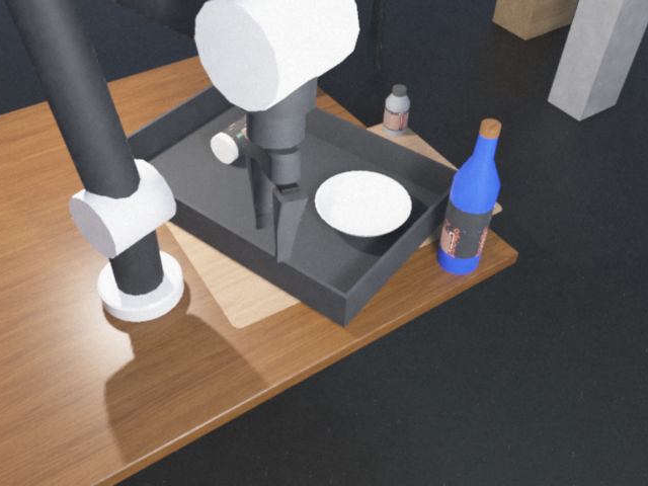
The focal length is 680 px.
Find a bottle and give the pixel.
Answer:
(396, 111)

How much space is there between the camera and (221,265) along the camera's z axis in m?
1.223

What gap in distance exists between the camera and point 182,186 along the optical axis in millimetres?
1368

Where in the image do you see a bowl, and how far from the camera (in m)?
(362, 204), 1.344 m

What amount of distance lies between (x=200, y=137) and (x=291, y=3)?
91.5cm

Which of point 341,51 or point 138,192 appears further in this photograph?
point 138,192

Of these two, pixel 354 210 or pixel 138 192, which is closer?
pixel 138 192

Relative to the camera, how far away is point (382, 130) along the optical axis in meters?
1.533

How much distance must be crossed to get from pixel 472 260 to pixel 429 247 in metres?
0.095

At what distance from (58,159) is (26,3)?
2.143ft

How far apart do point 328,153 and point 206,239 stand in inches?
14.27

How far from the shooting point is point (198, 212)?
121.1cm

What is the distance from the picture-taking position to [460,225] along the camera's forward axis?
1.150m

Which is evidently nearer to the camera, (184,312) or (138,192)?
(138,192)

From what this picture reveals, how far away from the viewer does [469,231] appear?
3.781 feet

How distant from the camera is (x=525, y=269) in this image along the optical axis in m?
2.116

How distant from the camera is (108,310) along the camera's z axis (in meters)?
1.127

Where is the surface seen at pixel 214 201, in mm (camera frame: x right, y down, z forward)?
(-218, -82, 1339)

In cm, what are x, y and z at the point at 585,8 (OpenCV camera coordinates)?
(94.9, -85.0, 247.2)
